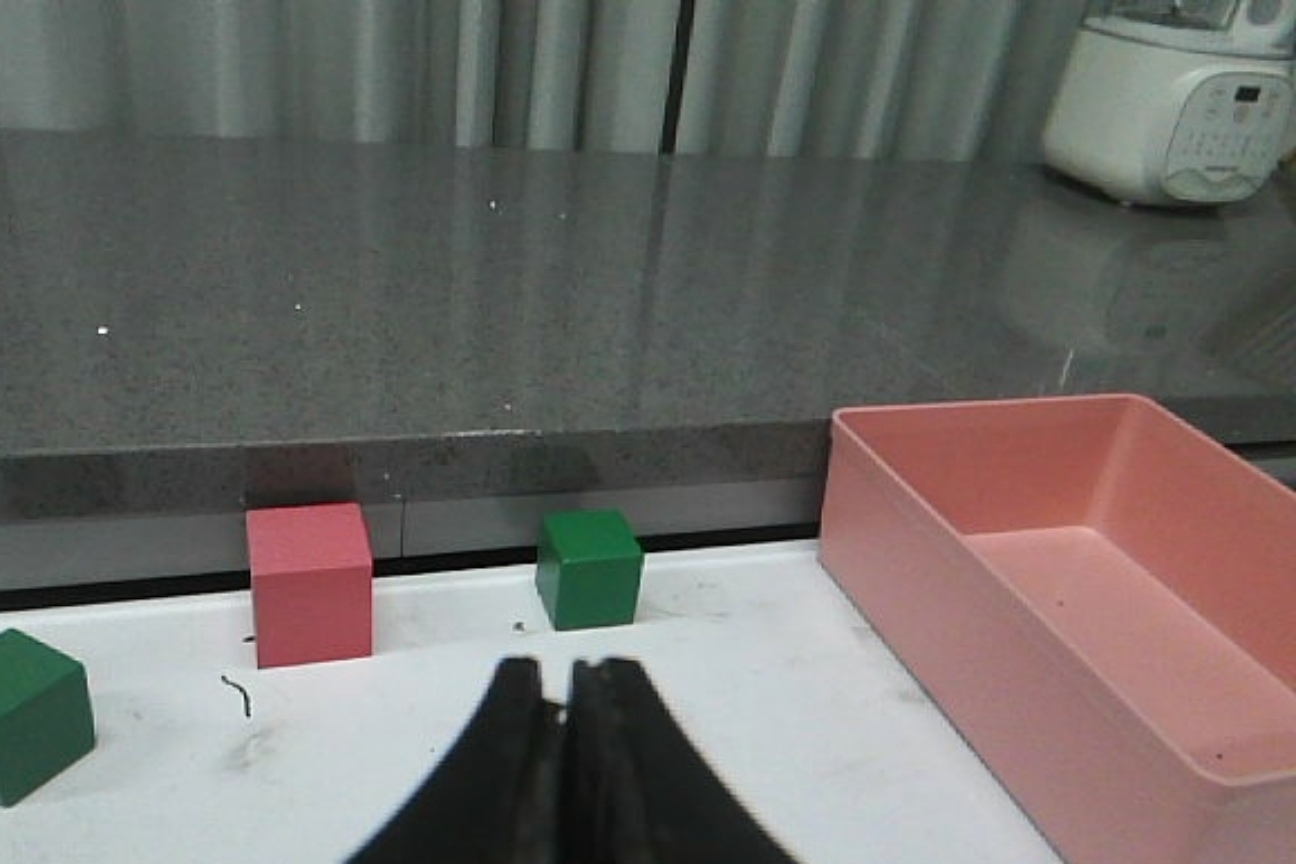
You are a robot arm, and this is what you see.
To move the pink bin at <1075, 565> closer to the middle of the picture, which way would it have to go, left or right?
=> left
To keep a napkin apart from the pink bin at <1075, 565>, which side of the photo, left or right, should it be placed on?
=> left
